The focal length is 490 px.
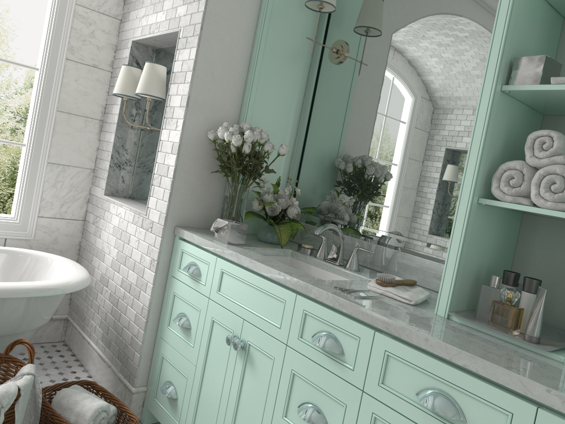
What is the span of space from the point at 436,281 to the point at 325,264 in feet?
1.81

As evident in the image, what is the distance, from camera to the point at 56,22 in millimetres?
3310

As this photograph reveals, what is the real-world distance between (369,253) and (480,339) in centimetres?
104

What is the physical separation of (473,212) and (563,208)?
29 cm

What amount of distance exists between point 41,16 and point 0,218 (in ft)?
18.9

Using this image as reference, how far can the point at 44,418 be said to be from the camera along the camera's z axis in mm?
2342

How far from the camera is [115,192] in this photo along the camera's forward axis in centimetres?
346

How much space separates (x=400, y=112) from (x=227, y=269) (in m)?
1.21

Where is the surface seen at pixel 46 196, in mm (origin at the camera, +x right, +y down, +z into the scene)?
(-1661, 34, 3435)

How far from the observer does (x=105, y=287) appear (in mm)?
3208

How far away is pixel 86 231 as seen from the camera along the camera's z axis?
11.8 ft

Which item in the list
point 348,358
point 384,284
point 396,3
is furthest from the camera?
point 396,3

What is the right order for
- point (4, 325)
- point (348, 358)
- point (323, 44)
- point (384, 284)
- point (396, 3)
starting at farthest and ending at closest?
point (323, 44), point (396, 3), point (4, 325), point (384, 284), point (348, 358)

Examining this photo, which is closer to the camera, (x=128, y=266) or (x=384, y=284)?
(x=384, y=284)

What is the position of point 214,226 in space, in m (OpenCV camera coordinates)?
(-0.35, 0.18, 2.53)

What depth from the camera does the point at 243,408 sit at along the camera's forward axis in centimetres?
214

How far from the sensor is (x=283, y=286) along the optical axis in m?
2.09

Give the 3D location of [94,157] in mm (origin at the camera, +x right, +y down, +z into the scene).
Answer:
(-1387, -253, 3609)

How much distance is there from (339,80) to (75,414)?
7.32 feet

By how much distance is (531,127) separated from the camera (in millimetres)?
1974

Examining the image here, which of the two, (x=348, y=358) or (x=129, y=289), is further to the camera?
(x=129, y=289)

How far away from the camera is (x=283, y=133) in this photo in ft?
10.1

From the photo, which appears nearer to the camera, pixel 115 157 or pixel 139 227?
pixel 139 227
